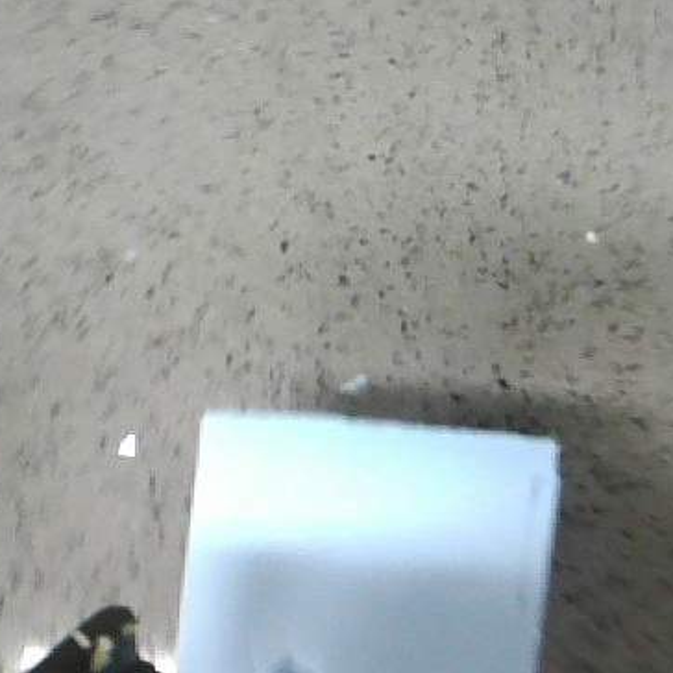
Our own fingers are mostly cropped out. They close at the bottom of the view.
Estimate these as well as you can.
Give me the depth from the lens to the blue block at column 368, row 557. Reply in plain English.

That's 14.6cm.

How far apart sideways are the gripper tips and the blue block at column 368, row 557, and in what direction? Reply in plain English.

Best guess: 1.0cm left.

